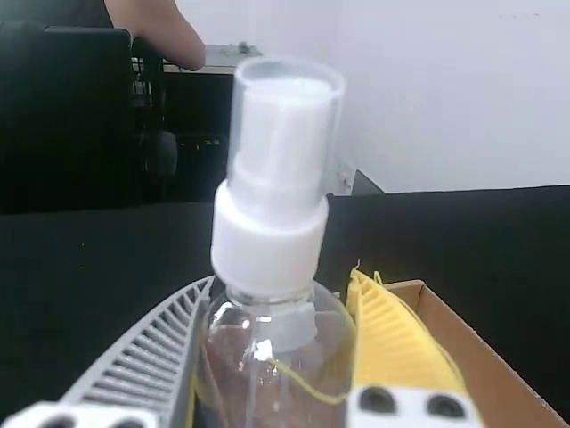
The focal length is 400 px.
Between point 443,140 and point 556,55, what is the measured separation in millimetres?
358

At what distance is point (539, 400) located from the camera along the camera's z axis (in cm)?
21.0

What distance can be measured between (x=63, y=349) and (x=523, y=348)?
33.2 cm

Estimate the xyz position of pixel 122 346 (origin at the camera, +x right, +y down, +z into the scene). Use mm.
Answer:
(-34, 31, 90)

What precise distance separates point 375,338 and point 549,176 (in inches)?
34.91

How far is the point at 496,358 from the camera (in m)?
0.233

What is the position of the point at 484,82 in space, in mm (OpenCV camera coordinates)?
(491, -296, 955)

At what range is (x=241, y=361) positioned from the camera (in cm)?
9.7

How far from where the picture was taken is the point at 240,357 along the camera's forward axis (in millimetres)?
98

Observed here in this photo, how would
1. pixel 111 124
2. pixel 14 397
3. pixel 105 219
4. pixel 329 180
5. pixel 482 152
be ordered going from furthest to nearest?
pixel 329 180 > pixel 482 152 > pixel 111 124 > pixel 105 219 > pixel 14 397

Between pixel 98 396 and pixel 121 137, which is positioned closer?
pixel 98 396

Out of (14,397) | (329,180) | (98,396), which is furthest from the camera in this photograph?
(329,180)

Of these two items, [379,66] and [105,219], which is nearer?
[105,219]

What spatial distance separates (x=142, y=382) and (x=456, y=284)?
34.6 centimetres

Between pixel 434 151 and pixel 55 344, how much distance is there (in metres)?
1.089

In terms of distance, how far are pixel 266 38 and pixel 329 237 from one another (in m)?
1.542

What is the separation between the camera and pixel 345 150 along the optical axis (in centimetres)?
170.3

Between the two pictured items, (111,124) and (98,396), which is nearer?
(98,396)

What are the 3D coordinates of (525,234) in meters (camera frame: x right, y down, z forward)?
(0.286, 0.029, 0.465)

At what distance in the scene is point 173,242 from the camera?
15.47 inches

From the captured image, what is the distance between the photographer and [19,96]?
0.550 meters

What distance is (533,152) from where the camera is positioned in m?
0.839

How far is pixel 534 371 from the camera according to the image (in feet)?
0.940
